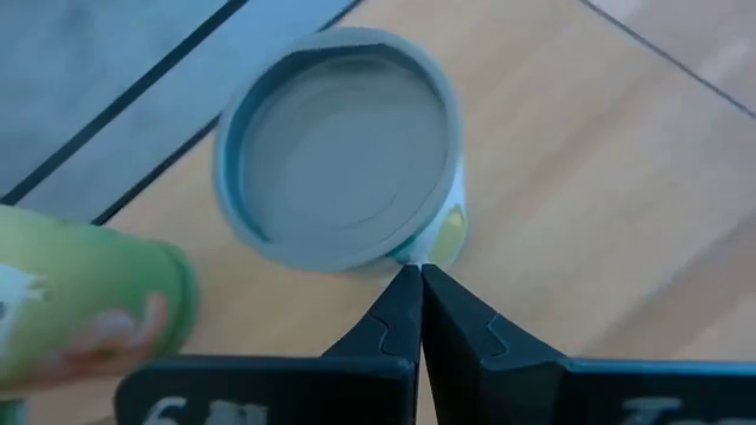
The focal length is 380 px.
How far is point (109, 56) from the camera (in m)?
1.592
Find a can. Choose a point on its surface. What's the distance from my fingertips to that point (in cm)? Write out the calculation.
Where the fingertips would meet: pixel (416, 283), depth ~ 11.0 cm
Can: pixel (339, 170), depth ~ 11.1 cm
Ahead = object depth - fingertip depth = 11.1 - 11.0 = 0.1 cm
Right of the fingertips ~ -2.2 cm
Down from the fingertips ~ -3.2 cm
Distance = sqrt(ahead**2 + right**2 + down**2) = sqrt(0.1**2 + (-2.2)**2 + (-3.2)**2) = 3.9 cm
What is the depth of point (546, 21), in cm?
18.4
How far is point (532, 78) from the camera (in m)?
0.178
